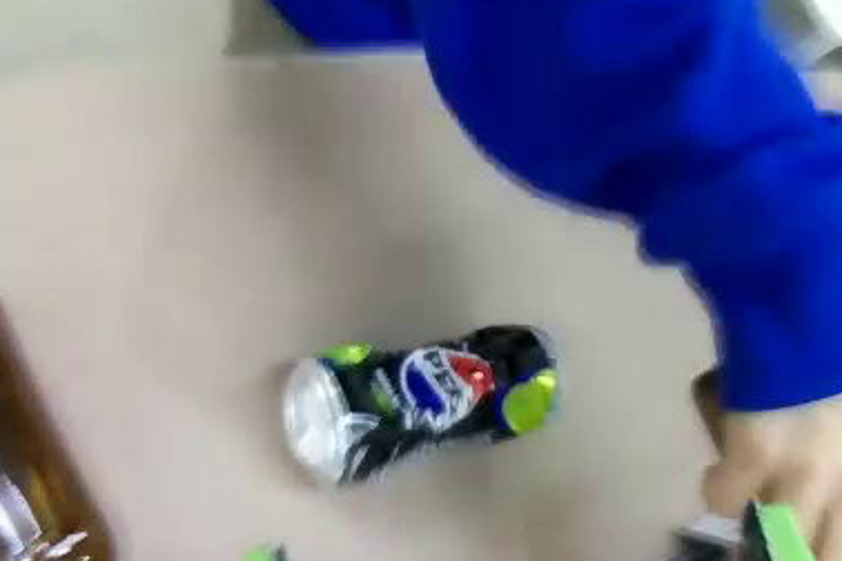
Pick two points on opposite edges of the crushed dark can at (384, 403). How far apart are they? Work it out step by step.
True size ≈ 13.3 cm
Opposite edges: (285, 432), (553, 355)
Size in pixels = sqrt((553 - 285)^2 + (432 - 355)^2) = 279 px
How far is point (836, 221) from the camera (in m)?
0.269
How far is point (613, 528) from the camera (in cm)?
46.7
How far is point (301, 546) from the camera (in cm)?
35.8
